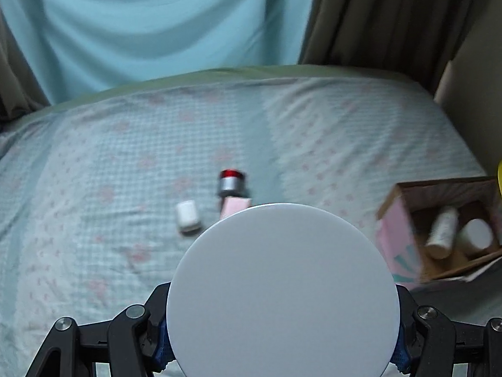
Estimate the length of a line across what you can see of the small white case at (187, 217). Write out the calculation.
Real size ≈ 6.3 cm
Opposite edges: (183, 201), (192, 235)
Size in pixels = √((192 - 183)² + (235 - 201)²) = 35 px
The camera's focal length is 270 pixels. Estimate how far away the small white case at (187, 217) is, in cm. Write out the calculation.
Depth = focal length · real size / size in pixels = 270 · 6.3 / 35 = 48.6 cm
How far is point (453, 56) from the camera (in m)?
0.767
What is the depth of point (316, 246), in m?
0.080
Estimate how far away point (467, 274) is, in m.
0.350
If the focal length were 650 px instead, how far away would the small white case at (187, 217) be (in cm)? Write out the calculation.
Depth = focal length · real size / size in pixels = 650 · 6.3 / 35 = 117.0 cm
